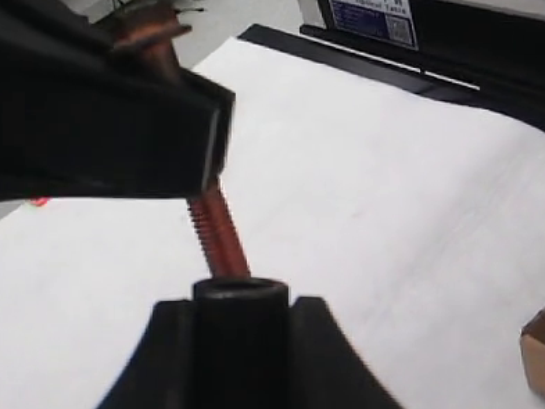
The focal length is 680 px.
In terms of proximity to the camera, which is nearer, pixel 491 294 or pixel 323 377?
pixel 323 377

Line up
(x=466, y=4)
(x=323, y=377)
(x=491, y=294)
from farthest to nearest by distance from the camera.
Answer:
(x=466, y=4) → (x=491, y=294) → (x=323, y=377)

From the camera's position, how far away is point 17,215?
0.68 meters

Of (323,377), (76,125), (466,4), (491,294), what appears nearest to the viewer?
(323,377)

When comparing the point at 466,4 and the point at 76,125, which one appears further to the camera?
the point at 466,4

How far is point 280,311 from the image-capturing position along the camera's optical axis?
0.363 feet

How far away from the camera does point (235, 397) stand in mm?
108

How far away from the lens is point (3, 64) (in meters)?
0.13

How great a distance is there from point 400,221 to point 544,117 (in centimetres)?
15.6

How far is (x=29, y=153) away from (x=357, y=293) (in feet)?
1.19

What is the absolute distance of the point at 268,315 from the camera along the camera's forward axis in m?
0.11

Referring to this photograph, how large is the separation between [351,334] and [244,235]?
13.7cm

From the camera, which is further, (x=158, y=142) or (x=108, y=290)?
(x=108, y=290)

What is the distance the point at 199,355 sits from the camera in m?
0.11

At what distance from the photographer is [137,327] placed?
1.719ft

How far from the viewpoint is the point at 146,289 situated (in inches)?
21.59

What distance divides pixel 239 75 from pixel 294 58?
61 millimetres

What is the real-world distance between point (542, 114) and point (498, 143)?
59 mm

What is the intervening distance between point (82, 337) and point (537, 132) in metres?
0.38

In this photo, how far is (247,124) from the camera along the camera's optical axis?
0.65 meters

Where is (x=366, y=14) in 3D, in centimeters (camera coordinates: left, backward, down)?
(-10.0, -71.6, -20.1)

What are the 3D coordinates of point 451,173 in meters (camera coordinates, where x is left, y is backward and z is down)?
(-0.134, -0.523, -0.023)

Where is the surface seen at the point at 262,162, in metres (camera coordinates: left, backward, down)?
(0.009, -0.606, -0.037)
